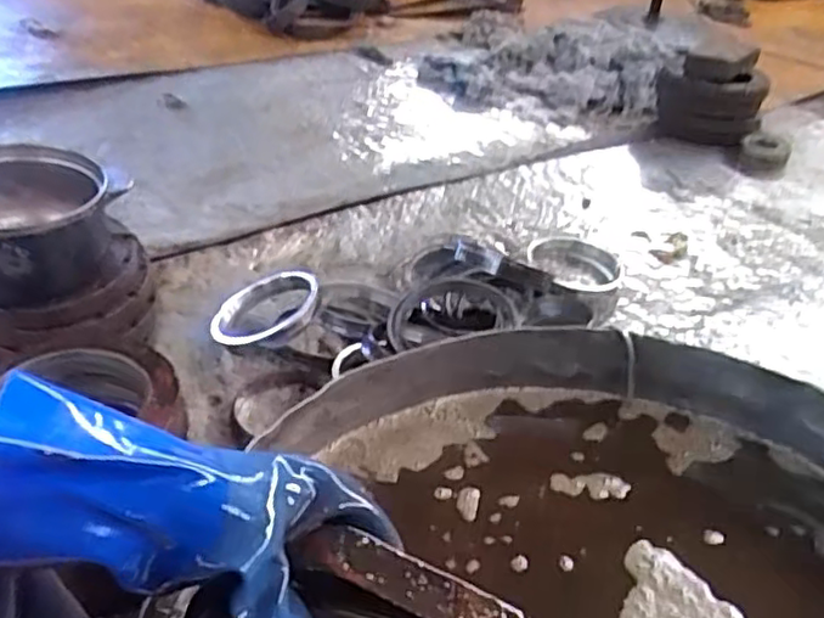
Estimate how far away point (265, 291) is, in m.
1.171
